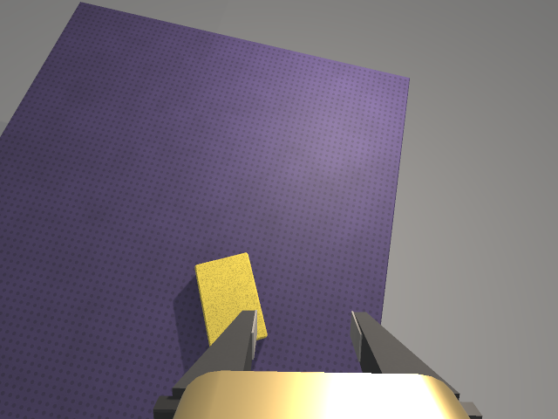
From the hand camera, give pixel (376, 165)'s vertical offset from the gripper centerline. In centimeters, please. Roughly is fine. -> up: 4
how much to move the arm left or right and up or down so it lines up with pixel (167, 146)
In centimeters, please. Roughly is fine. -> left: 19, up: 7
Tell me whether the jaws would still fall short of the sponge at pixel (227, 293) once pushed 10 centimeters along their axis. -> yes
